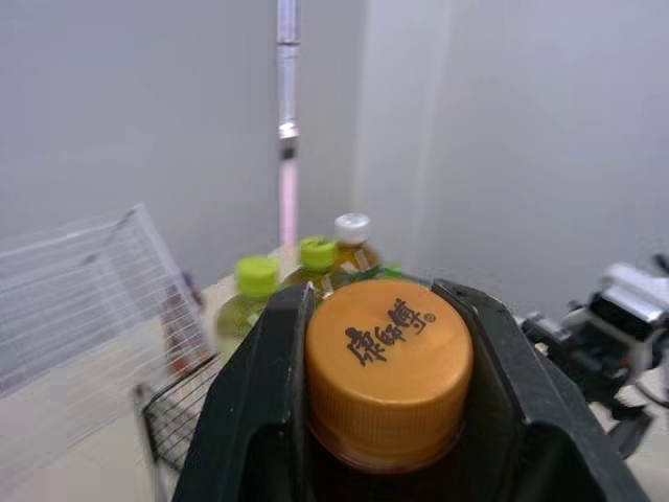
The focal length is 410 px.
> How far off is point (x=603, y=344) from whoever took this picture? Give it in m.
0.283 meters
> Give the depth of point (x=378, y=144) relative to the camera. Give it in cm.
93.9 centimeters
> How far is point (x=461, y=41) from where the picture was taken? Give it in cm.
85.1 centimeters
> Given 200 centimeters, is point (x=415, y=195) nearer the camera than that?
yes
